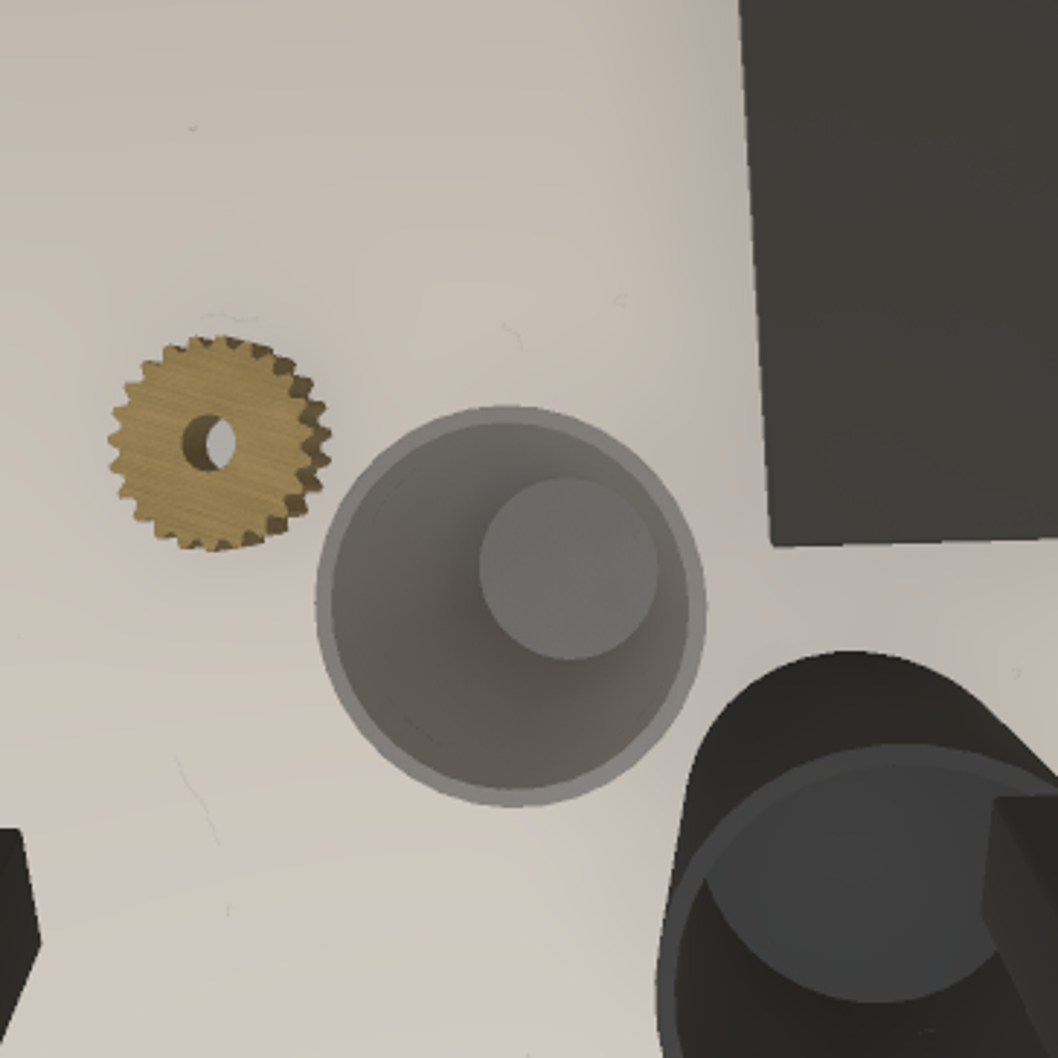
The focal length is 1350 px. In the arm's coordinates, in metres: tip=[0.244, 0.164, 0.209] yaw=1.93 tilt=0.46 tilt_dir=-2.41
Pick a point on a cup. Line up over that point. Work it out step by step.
Cup: at (510, 606)
Spot straight below the gripper: (649, 627)
Offset right in the picture: about -0.033 m
Offset up in the picture: about 0.003 m
Picture right, in the arm's axes = (cos(yaw), sin(yaw)) = (cos(1.93), sin(1.93)) = (-0.352, 0.936)
Picture up, in the arm's axes = (-sin(yaw), cos(yaw)) = (-0.936, -0.352)
Move = offset right * picture right + offset up * picture up = -0.033 * (-0.352, 0.936) + 0.003 * (-0.936, -0.352) = (0.009, -0.032) m
New position = tip + move = (0.244, 0.164) + (0.009, -0.032) = (0.253, 0.132) m
Distance to move = sqrt(0.009^2 + (-0.032)^2) = 0.033 m
Lined up before the move (within 0.02 m)? 0.033 >= 0.02, so no
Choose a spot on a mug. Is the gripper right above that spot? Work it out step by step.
Mug: at (844, 870)
Spot straight below the gripper: (649, 627)
Offset right in the picture: about 0.039 m
Offset up in the picture: about -0.055 m
Picture right, in the arm's axes = (cos(yaw), sin(yaw)) = (cos(1.93), sin(1.93)) = (-0.352, 0.936)
Picture up, in the arm's axes = (-sin(yaw), cos(yaw)) = (-0.936, -0.352)
Move = offset right * picture right + offset up * picture up = 0.039 * (-0.352, 0.936) + (-0.055) * (-0.936, -0.352) = (0.038, 0.056) m
New position = tip + move = (0.244, 0.164) + (0.038, 0.056) = (0.282, 0.220) m
Distance to move = sqrt(0.038^2 + 0.056^2) = 0.068 m
Lined up (within 0.02 m)? 0.068 >= 0.02, so no
